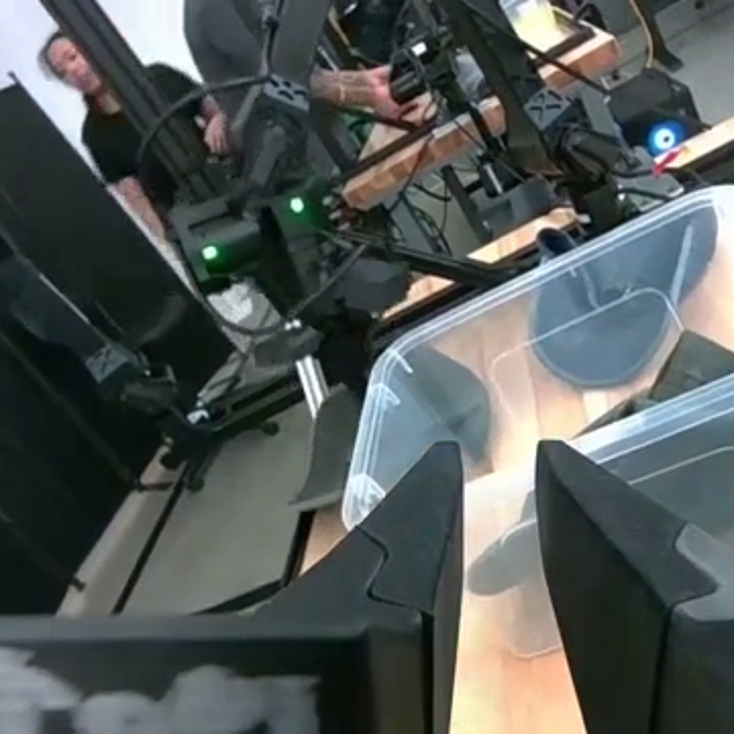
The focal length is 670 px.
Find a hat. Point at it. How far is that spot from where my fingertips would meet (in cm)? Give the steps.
Where the fingertips would meet: pixel (513, 479), depth ≈ 10.9 cm
Hat: pixel (606, 306), depth ≈ 44.4 cm
Forward = object depth − fingertip depth = 44.4 − 10.9 = 33.5 cm
Right of the fingertips ≈ 9.4 cm
Down from the fingertips ≈ -5.7 cm
Distance = √(forward² + right² + down²) = √(33.5² + 9.4² + (-5.7)²) = 35.3 cm
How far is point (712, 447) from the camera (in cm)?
29.0
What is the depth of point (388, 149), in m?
1.881
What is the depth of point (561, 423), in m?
0.510
